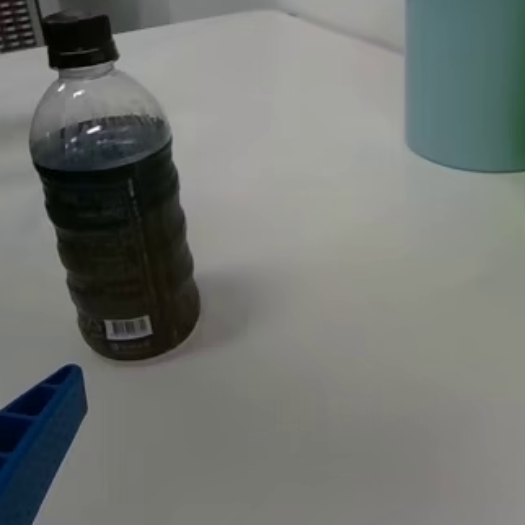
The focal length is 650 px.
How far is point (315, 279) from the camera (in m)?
0.415
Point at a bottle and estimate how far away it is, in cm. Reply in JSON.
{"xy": [111, 207], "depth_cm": 30.3}
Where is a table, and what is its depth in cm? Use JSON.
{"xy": [359, 485], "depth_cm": 27.8}
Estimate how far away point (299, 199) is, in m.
0.509
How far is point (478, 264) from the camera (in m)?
0.422
